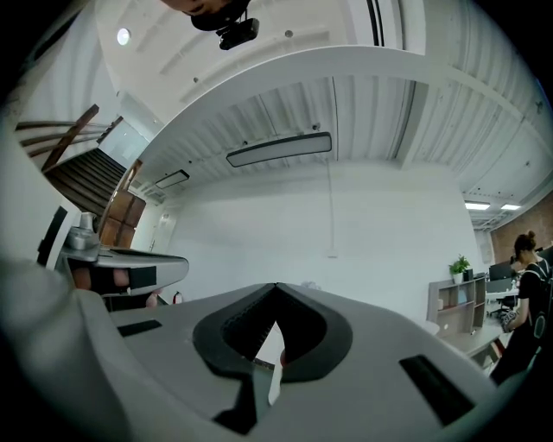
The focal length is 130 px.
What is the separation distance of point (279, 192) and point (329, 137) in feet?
3.147

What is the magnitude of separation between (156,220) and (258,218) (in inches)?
134.16

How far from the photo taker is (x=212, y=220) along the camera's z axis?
2.035 meters

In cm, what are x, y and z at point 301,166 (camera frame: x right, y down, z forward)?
(36.9, -80.4, 188.4)

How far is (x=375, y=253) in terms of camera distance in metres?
1.087

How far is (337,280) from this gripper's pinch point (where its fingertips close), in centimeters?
128.8

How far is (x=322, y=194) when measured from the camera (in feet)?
5.113

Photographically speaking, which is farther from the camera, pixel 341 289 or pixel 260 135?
pixel 260 135

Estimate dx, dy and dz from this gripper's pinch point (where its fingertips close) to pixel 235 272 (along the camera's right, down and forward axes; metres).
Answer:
(-0.507, 0.611, 1.411)

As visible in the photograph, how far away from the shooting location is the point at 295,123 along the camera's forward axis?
4.236 ft

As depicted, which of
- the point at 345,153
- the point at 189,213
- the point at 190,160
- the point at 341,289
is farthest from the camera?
the point at 189,213

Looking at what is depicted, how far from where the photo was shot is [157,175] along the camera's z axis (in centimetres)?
247.3

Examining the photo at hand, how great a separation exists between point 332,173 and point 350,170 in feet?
0.840

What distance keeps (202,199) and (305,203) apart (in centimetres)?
201.7

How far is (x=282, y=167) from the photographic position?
1.994m

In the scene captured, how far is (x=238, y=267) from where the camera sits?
153.2 centimetres

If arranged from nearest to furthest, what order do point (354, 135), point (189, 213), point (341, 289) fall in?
point (341, 289), point (354, 135), point (189, 213)

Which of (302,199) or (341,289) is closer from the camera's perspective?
(341,289)

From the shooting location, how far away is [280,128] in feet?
4.530

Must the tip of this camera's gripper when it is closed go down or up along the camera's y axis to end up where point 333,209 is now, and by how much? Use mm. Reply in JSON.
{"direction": "up", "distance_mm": 165}

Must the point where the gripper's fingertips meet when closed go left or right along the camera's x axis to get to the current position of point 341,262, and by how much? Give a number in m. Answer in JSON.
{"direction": "right", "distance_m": 0.646}

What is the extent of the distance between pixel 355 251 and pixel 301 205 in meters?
0.818

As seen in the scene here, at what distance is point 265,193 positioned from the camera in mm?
1878

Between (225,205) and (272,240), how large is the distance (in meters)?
1.081

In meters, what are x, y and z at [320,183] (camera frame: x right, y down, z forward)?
(0.580, -0.469, 1.635)

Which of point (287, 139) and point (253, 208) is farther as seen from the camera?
point (253, 208)

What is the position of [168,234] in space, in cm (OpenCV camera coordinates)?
(-239.0, 34.1, 240.4)
